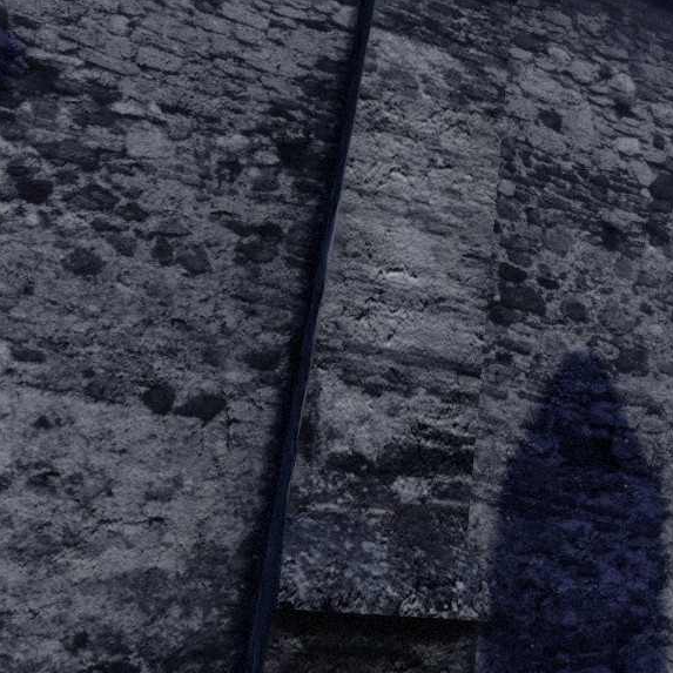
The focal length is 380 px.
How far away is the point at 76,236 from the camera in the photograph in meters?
2.18

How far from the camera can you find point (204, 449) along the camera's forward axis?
2132 mm

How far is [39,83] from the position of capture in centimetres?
226

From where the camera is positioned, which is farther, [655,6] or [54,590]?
[655,6]

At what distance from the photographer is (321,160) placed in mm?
2492

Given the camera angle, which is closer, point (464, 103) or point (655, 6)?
point (464, 103)

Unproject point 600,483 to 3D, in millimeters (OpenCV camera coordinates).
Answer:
(1796, 995, 2507)

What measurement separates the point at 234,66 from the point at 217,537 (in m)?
2.90

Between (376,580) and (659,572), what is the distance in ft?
8.85

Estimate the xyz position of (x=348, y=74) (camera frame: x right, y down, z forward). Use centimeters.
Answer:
(8, -176, 251)

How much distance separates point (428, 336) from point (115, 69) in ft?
8.40

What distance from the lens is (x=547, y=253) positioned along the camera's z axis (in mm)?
2687

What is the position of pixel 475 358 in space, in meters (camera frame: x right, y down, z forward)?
(0.51, 0.08, 1.36)

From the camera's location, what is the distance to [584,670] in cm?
231

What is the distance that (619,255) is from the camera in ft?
9.16

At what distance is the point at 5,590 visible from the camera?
1898 millimetres

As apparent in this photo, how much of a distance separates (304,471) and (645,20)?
15.3 ft

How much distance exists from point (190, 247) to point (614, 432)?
3082 millimetres

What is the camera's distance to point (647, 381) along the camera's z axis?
268 cm

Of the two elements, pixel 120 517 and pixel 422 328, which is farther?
pixel 120 517

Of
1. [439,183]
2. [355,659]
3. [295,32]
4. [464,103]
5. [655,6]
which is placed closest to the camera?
[355,659]

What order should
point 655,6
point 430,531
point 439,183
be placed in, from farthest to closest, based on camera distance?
point 655,6, point 439,183, point 430,531

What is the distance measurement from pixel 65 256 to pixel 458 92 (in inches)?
86.6
